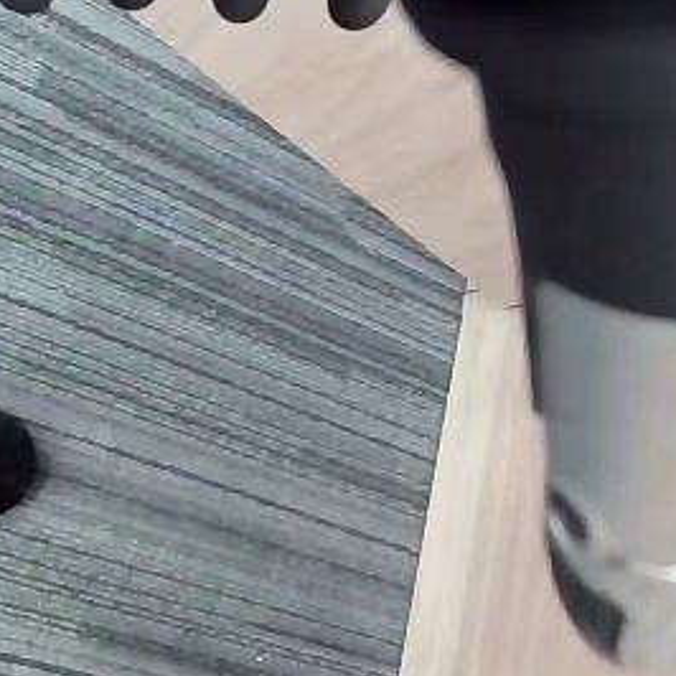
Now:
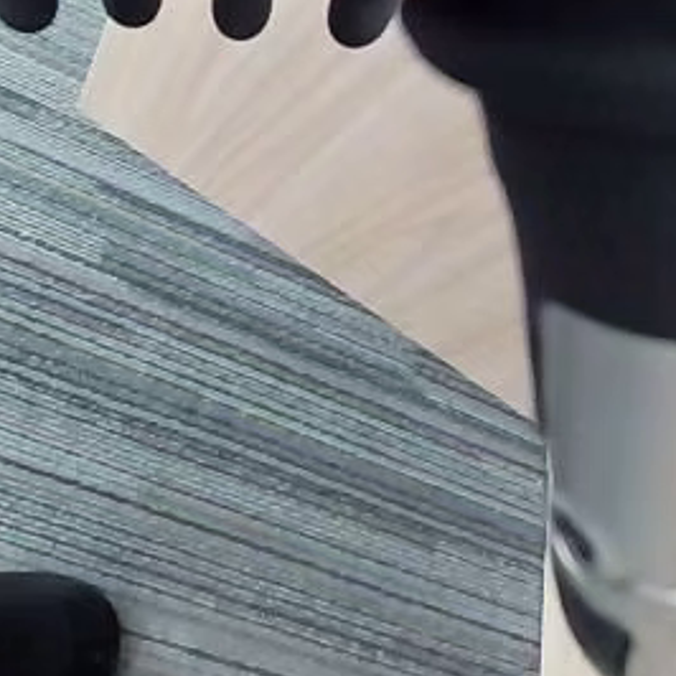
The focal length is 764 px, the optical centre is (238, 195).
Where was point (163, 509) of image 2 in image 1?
[90, 325]
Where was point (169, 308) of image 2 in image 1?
[105, 139]
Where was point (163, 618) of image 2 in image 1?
[86, 420]
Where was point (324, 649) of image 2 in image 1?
[233, 454]
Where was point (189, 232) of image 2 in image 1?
[130, 65]
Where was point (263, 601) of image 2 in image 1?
[180, 410]
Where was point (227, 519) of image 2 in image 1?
[151, 338]
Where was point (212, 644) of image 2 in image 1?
[130, 444]
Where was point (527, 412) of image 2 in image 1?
[446, 258]
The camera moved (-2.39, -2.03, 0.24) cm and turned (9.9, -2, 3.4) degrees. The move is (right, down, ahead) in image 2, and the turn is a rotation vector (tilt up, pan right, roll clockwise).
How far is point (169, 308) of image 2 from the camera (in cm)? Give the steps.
Match in image 1: (105, 139)
Lens distortion: small
Corrected for the turn = (105, 139) rotated by (-9.9, 2, -3.4) degrees = (133, 278)
Disparity in x = 133 - 169 = -36 px
Pixels from centre = 133 - 238 = -105 px
Depth = (focal length * move right - pixels from centre * move ahead) / disparity = (764 * (-2.39) - (-105) * 0.24) / (-36) = (-1825.96 - (-25.2)) / (-36) = -1800.76 / (-36) = 50.0 cm
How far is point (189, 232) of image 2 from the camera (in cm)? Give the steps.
Match in image 1: (130, 65)
Lens distortion: small
Corrected for the turn = (130, 65) rotated by (-9.9, 2, -3.4) degrees = (155, 204)
Disparity in x = 155 - 189 = -34 px
Pixels from centre = 155 - 238 = -83 px
Depth = (focal length * move right - pixels from centre * move ahead) / disparity = (764 * (-2.39) - (-83) * 0.24) / (-34) = (-1825.96 - (-19.92)) / (-34) = -1806.04 / (-34) = 53.1 cm
